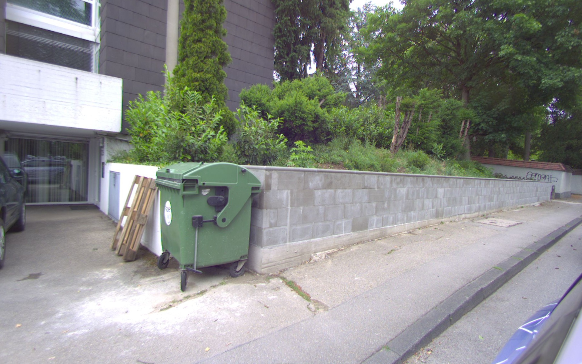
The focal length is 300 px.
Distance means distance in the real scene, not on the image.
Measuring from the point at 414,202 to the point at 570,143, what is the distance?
20.9 metres

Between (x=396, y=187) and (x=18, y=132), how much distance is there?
10222mm

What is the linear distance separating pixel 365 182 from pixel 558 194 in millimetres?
20859

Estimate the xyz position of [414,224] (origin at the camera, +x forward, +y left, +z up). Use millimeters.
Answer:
(6831, -2887, -1002)

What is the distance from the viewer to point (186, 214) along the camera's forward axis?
340 centimetres

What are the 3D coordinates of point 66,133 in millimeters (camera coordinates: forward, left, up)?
(9035, 6637, 1298)

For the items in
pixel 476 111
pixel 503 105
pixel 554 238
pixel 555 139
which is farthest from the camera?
pixel 555 139

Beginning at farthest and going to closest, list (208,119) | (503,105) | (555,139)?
(555,139) > (503,105) > (208,119)

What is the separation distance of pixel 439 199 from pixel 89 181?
10.5 m

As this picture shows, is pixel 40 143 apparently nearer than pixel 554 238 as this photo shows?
No

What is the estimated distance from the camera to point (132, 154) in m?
7.64

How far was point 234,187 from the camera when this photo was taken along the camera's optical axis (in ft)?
11.9

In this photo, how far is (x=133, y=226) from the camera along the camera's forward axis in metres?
4.79

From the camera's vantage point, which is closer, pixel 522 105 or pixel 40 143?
pixel 40 143

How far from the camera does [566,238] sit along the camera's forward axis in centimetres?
739

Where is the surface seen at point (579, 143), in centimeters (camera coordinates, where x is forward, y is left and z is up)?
(2079, -2018, 229)

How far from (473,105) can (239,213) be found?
19.1 meters

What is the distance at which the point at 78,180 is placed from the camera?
9.64 m

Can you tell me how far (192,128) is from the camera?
4.71 m

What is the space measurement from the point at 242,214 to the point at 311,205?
1.26 meters

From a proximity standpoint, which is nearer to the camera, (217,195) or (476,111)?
(217,195)

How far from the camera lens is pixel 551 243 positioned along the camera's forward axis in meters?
6.49

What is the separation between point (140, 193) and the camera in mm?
4722
